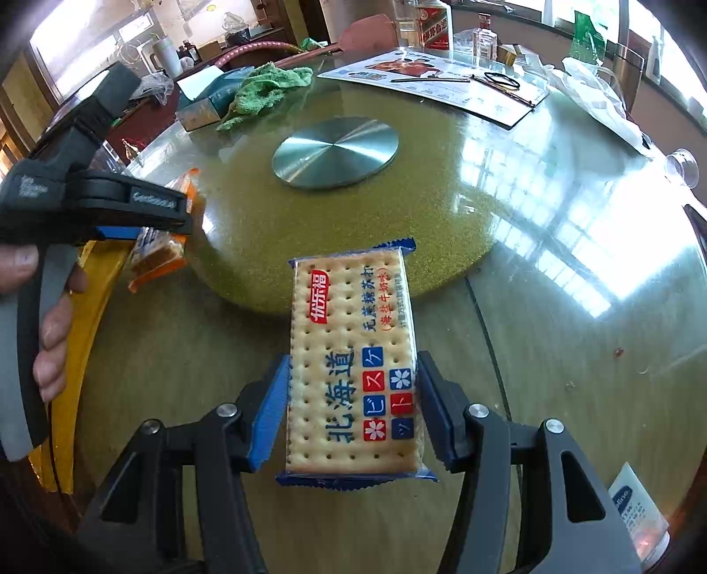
* **point x=366, y=515 depth value:** 4.5 inches
* **more distant of point x=311, y=523 / point x=393, y=126:** point x=393, y=126
* **point x=397, y=357 distance to camera:** 4.2 inches
* **point x=424, y=339 camera range:** 6.1 inches
